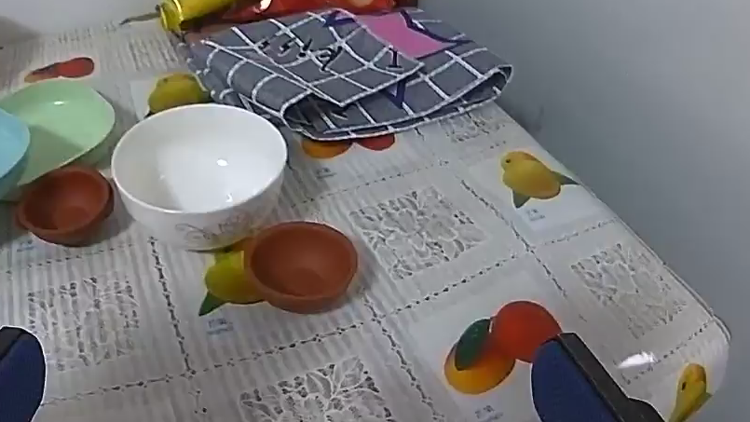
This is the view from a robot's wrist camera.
The width of the brown bowl at pixel (301, 265) is 7 cm.
In this photo, of the green plate and the white bowl at pixel (197, 176), the one closer to the camera is the white bowl.
